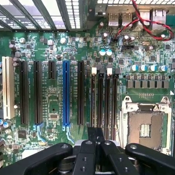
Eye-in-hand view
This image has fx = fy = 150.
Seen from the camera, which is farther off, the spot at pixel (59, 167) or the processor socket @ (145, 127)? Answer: The processor socket @ (145, 127) is more distant.
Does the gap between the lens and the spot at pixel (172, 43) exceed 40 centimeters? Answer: no
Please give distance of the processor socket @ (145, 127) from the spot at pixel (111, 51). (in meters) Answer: roughly 0.123 meters
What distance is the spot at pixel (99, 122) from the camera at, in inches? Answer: The depth is 8.7 inches.
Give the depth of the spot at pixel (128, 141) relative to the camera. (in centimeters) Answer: About 22.4 centimeters from the camera.
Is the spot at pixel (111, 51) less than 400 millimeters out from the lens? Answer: yes
